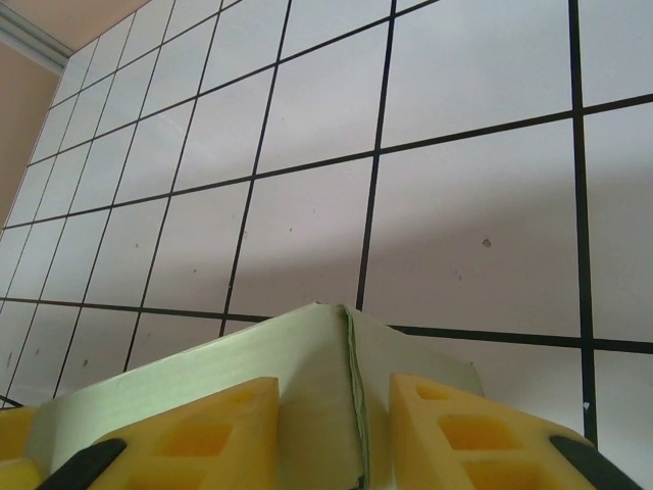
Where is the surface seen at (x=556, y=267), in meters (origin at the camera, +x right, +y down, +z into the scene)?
(0.094, 0.008, 0.163)

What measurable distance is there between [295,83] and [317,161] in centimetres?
7.9

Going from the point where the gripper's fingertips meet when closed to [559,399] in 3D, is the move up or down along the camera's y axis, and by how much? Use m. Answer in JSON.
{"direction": "down", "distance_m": 0.022}

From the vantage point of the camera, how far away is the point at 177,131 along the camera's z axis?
37.6cm

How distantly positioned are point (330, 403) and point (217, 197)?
24.7cm

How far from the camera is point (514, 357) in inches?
6.35

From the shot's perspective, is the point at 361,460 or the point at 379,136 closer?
the point at 361,460

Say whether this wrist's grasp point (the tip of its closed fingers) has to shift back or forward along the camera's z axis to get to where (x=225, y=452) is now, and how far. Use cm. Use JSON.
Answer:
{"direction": "back", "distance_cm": 3.2}

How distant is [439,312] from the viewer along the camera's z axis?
0.604 ft

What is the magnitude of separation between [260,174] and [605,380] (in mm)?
229

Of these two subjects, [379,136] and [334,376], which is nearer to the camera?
[334,376]

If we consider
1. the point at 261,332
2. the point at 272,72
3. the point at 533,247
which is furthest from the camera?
the point at 272,72

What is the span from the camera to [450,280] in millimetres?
186

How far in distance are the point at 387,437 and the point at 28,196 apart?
0.650m

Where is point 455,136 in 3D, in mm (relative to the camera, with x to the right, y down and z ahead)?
(67, -58, 208)

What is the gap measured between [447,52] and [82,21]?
0.655m

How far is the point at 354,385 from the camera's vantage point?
0.087m

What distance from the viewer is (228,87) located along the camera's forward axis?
348 millimetres

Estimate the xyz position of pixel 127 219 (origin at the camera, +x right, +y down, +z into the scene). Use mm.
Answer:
(-187, -27, 377)

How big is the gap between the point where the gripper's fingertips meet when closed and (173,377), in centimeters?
5.5

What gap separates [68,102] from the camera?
58.5 cm

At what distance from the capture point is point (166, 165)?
14.42 inches

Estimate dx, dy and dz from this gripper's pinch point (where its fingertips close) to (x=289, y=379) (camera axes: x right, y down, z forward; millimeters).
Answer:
(-11, -3, 3)

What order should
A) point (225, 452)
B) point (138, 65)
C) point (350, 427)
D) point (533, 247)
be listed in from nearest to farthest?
point (225, 452) < point (350, 427) < point (533, 247) < point (138, 65)

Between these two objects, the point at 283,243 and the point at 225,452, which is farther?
the point at 283,243

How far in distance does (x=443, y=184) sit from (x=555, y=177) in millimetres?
50

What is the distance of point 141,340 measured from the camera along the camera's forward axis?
0.307m
